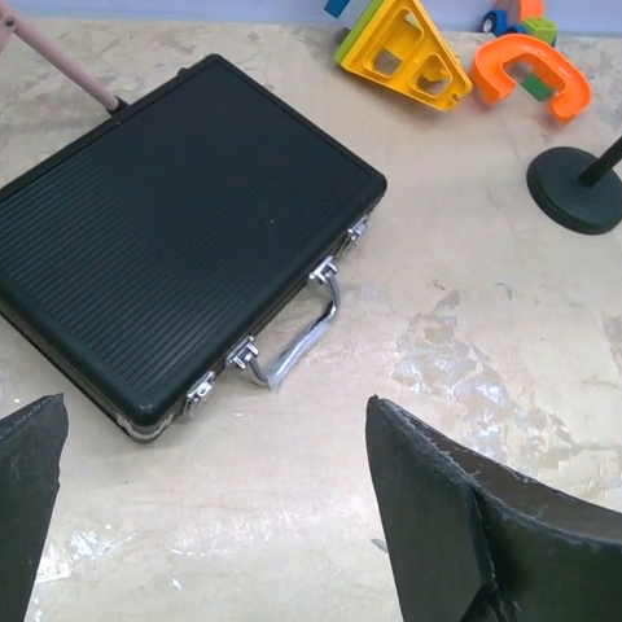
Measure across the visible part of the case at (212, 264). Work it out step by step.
Physical size: about 24.4 cm
Edge pixels: (80, 138), (304, 352)
Size in the image = sqrt((304 - 80)^2 + (352 - 138)^2) = 310 px
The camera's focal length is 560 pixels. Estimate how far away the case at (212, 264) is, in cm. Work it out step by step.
Depth = focal length * physical size / size in the image = 560 * 24.4 / 310 = 44.1 cm
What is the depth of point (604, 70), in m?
0.72
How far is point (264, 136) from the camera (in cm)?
47.0
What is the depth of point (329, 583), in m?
0.38
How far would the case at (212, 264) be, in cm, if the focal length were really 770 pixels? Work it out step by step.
Depth = focal length * physical size / size in the image = 770 * 24.4 / 310 = 60.6 cm
